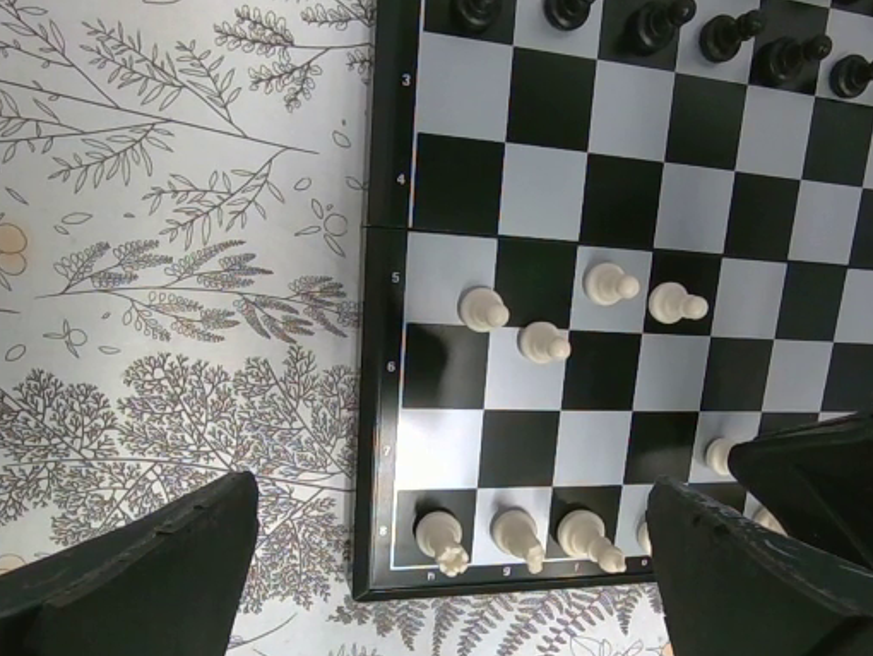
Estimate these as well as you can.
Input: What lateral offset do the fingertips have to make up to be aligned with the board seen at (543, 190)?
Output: 0.033 m right
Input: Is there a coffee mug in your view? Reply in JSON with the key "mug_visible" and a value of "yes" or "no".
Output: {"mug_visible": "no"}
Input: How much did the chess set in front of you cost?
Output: Can't tell from the photo.
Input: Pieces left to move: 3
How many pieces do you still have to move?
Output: 3 pieces
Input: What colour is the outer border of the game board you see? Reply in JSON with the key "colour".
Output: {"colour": "black"}
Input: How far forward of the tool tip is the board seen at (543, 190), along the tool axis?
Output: around 0.133 m
